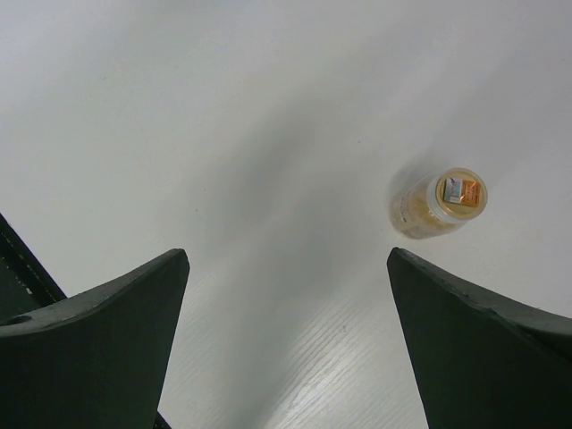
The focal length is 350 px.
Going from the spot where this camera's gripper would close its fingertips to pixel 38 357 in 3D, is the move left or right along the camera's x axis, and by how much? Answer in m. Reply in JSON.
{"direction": "left", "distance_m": 0.044}

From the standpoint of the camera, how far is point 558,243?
0.336m

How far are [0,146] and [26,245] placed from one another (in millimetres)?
111

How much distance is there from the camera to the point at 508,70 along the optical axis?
367 mm

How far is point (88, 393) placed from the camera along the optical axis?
78mm

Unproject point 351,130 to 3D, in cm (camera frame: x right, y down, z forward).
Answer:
(6.3, -8.9, 35.7)

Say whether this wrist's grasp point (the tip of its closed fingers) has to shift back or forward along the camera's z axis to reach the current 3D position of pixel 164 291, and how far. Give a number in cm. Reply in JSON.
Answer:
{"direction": "back", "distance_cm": 2.7}

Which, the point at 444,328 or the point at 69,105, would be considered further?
the point at 69,105

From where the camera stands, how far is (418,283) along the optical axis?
4.61 inches

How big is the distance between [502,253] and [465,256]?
0.121ft

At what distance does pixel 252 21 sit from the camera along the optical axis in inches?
14.94

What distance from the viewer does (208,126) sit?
360 mm

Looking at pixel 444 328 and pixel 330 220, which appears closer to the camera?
pixel 444 328

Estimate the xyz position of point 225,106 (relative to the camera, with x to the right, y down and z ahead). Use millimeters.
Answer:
(-67, -115, 363)

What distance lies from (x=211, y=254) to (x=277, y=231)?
68 millimetres

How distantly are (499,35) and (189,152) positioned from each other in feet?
1.164

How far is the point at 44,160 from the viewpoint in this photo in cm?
35.6

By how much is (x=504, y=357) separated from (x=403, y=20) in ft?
1.314

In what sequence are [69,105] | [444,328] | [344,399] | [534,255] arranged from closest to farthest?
[444,328]
[344,399]
[534,255]
[69,105]

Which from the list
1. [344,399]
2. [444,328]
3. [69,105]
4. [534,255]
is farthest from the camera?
[69,105]

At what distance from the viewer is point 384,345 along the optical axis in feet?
1.057

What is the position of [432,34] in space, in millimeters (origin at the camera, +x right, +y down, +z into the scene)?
(154, -198, 375)

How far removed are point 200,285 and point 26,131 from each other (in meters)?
0.247

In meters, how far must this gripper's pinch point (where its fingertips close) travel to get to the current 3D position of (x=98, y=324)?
0.081

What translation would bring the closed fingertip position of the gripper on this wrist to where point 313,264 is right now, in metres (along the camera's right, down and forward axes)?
(0.023, 0.028, 0.186)

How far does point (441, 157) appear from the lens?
0.352 metres

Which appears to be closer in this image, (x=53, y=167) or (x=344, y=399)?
(x=344, y=399)
